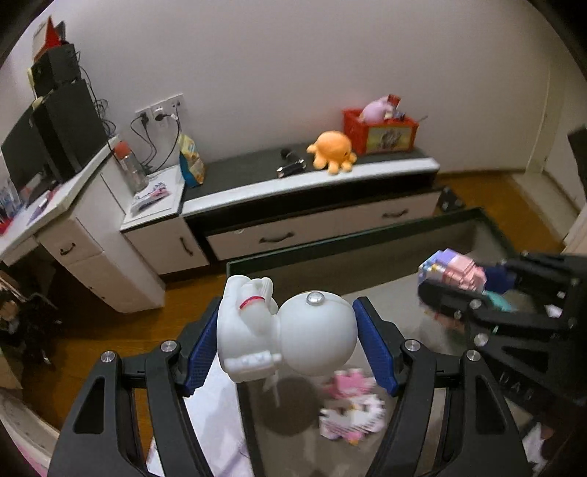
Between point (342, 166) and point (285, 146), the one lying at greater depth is point (285, 146).
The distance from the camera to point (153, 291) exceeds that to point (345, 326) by 850 mm.
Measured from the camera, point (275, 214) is 911 mm away.
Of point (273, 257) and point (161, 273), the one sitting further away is point (161, 273).
